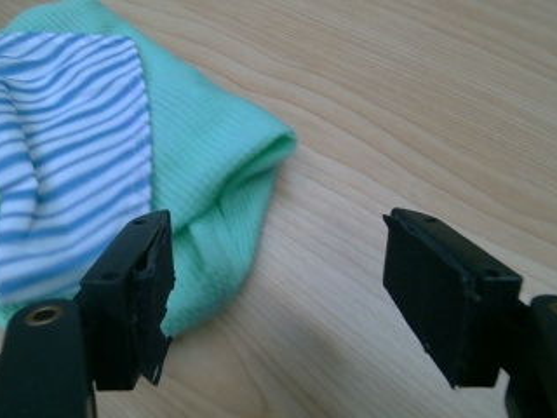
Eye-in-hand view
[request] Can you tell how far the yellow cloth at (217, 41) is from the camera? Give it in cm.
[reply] Not in the image.
